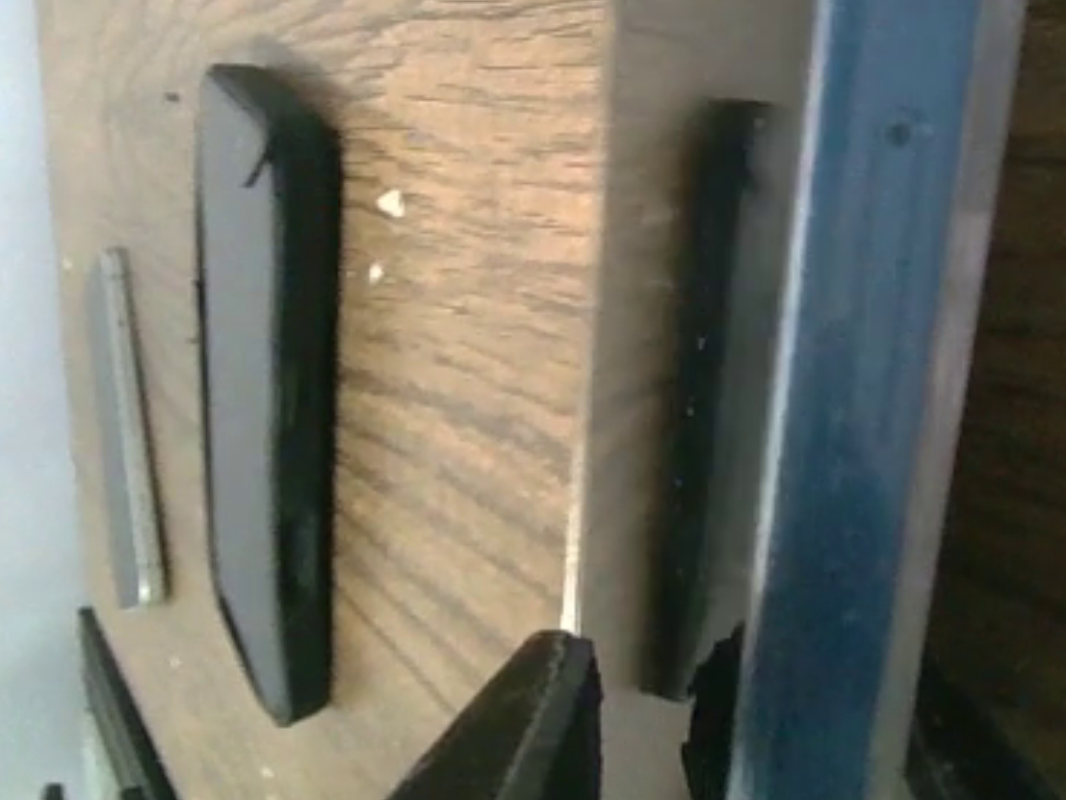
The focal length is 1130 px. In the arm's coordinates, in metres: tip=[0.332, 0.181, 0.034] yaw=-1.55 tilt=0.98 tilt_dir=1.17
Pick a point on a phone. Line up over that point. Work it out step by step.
Phone: at (267, 206)
Where the gripper would land: (907, 638)
Gap right in the image: about -0.163 m
Gap up in the image: about 0.039 m
Image right, in the arm's axes = (cos(yaw), sin(yaw)) = (cos(-1.55), sin(-1.55)) = (0.021, -1.000)
Image up, in the arm's axes = (-sin(yaw), cos(yaw)) = (1.000, 0.021)
Move = gap right * image right + gap up * image up = -0.163 * (0.021, -1.000) + 0.039 * (1.000, 0.021) = (0.036, 0.164) m
Target = tip + move = (0.332, 0.181) + (0.036, 0.164) = (0.368, 0.345) m
Distance to move = sqrt(0.036^2 + 0.164^2) = 0.168 m
Lined up before moving (within 0.02 m)? 0.168 >= 0.02, so no
